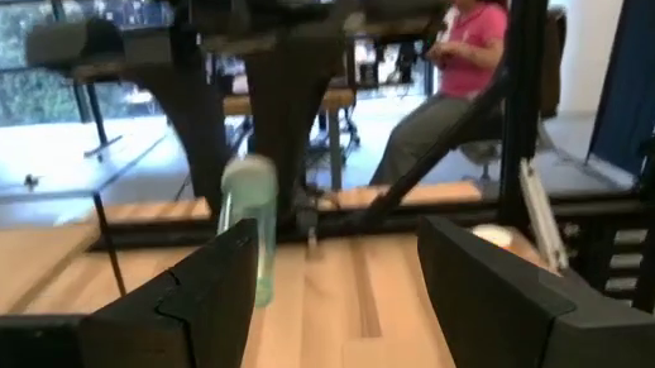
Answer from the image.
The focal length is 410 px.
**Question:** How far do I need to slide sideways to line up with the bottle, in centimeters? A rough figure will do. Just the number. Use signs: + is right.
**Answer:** -3

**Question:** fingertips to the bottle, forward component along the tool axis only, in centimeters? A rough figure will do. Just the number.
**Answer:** 7

